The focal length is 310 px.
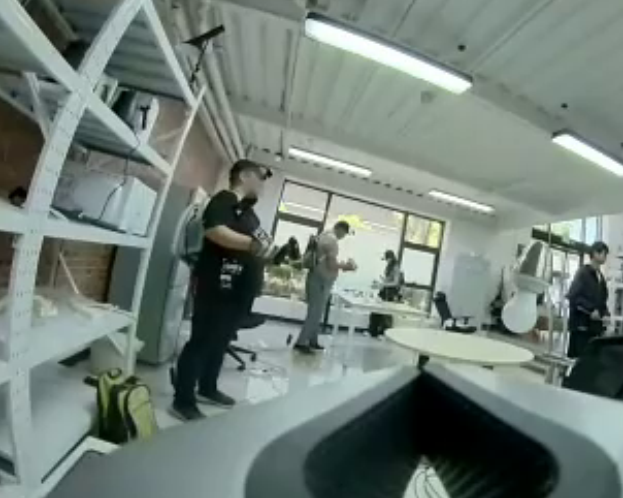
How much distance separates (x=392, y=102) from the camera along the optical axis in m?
3.07

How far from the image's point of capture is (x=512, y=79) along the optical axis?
6.695 feet

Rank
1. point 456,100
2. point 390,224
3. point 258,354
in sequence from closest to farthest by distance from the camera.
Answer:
1. point 456,100
2. point 258,354
3. point 390,224

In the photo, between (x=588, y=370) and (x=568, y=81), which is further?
(x=568, y=81)

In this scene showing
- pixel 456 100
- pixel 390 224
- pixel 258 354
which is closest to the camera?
pixel 456 100

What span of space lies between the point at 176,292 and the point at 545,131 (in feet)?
12.23

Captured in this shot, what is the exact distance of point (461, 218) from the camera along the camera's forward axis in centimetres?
474.5

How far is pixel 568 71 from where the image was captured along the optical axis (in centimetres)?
165.0

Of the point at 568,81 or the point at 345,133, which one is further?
the point at 345,133

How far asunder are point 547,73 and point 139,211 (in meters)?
3.04

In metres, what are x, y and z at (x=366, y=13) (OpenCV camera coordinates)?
(0.298, -1.767, 1.963)

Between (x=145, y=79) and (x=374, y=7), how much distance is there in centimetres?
161.0

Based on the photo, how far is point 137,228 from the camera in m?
1.69

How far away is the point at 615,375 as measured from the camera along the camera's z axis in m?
0.98

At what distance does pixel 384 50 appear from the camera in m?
1.78

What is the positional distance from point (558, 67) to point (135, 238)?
3120 mm

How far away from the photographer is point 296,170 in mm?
5316

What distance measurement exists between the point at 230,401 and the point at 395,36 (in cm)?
308.0

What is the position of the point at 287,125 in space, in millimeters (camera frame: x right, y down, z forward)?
(-360, -1576, 3952)

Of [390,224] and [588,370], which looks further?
[390,224]

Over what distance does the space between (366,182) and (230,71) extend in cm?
268.0

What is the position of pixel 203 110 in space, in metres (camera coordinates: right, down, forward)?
(-1.349, -1.576, 3.612)

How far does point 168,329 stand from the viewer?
2803 mm
